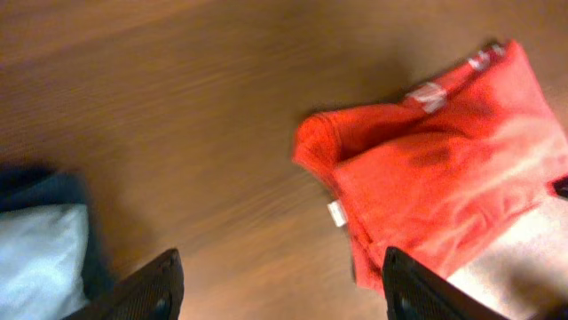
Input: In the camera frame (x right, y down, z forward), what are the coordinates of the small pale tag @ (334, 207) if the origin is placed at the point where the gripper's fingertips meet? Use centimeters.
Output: 6.5, 2.8, 28.3
